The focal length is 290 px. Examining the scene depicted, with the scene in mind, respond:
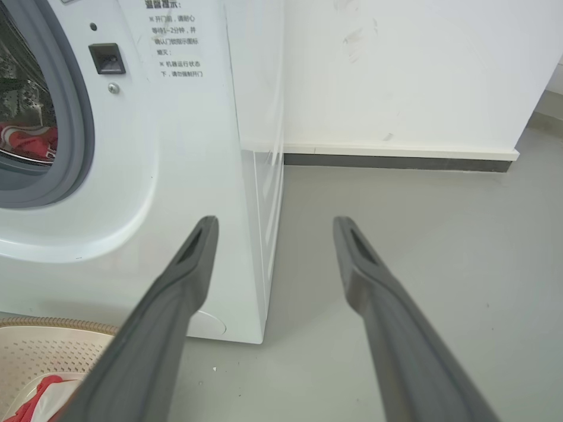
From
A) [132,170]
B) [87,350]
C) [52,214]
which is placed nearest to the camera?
[132,170]

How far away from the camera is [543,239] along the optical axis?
2.273ft

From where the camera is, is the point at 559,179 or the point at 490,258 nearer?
the point at 490,258

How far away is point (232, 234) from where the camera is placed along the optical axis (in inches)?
12.15

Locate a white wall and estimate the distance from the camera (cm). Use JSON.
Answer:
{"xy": [398, 69], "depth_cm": 72.4}

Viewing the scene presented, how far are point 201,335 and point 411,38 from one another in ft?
2.562

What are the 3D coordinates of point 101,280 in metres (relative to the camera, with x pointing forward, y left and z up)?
(0.396, 0.253, -0.097)

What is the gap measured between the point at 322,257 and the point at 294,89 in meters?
0.457

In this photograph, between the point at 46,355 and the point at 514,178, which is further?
the point at 514,178

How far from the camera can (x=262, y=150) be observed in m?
0.362

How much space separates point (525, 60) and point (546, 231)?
41.8 cm

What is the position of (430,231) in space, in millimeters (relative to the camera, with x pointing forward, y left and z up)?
(724, -365, -49)

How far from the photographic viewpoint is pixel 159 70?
0.197 m

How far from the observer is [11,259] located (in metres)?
0.384

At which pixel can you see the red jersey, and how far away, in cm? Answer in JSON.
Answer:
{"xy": [26, 139], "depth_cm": 40.0}

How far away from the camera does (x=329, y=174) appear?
91.1 cm

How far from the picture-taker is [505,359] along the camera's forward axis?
49.6 cm

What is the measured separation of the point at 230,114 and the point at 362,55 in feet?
2.072

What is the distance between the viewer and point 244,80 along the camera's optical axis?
0.238 meters

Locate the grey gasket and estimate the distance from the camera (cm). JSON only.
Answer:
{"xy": [70, 116], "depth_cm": 24.5}
